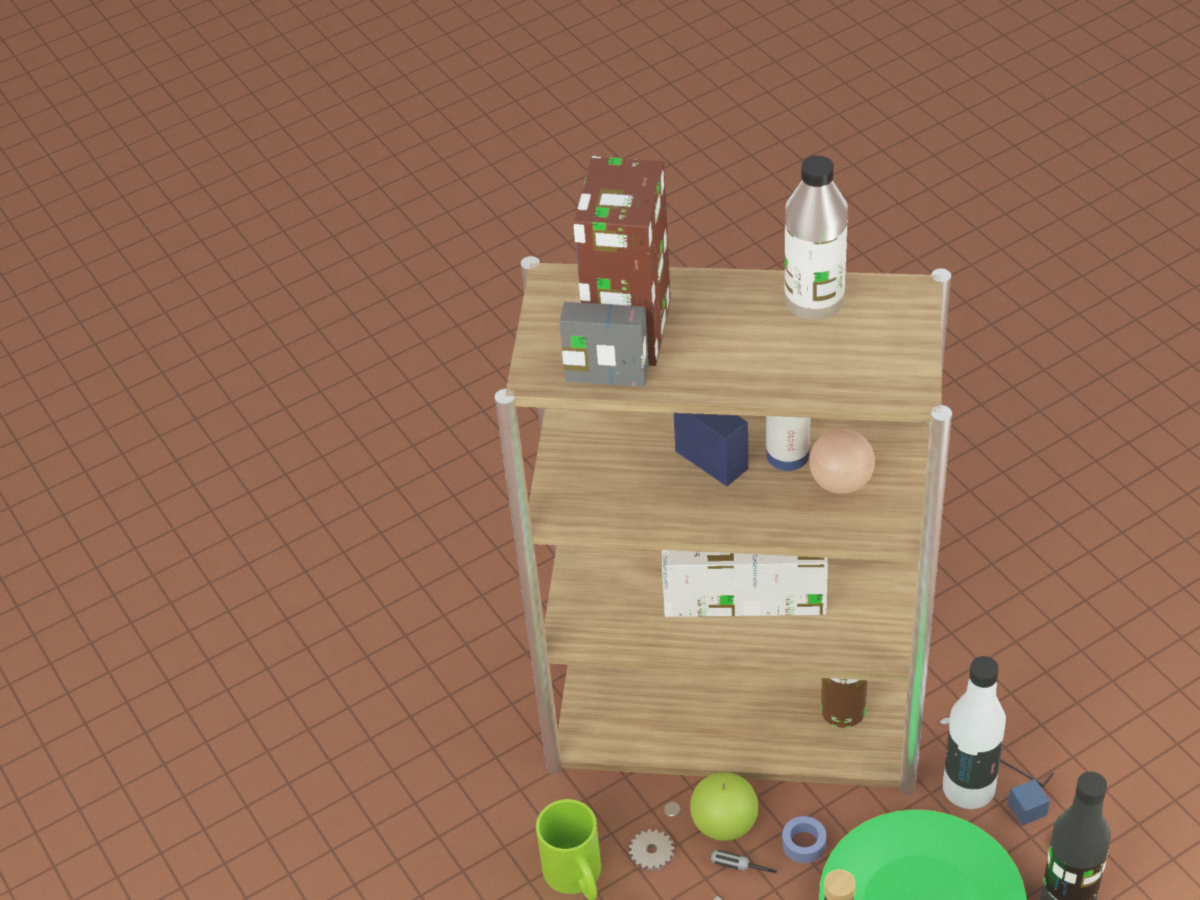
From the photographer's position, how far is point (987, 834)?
2.336 metres

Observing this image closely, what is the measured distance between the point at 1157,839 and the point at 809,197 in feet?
2.941

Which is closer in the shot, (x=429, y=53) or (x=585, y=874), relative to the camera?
(x=585, y=874)

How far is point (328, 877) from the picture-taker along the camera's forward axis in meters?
2.376

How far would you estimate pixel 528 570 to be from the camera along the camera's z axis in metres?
2.171

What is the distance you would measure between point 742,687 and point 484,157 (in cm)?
108.4

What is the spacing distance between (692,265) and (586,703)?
791 mm

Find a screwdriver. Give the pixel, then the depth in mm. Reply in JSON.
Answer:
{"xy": [735, 861], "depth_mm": 2341}

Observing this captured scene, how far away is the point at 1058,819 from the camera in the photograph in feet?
7.219

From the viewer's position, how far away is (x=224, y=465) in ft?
9.237

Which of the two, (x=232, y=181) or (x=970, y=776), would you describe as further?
(x=232, y=181)

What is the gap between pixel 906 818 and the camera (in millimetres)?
2360

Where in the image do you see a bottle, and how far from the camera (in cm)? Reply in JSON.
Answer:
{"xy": [815, 243], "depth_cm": 196.2}

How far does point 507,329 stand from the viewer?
116.54 inches

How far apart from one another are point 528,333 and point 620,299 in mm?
136

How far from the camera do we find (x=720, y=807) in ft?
7.647

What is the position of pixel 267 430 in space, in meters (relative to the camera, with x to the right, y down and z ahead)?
(-0.455, -0.027, 2.855)

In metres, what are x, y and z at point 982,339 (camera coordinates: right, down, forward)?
(0.530, -0.153, 2.891)

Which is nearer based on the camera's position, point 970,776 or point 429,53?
point 970,776
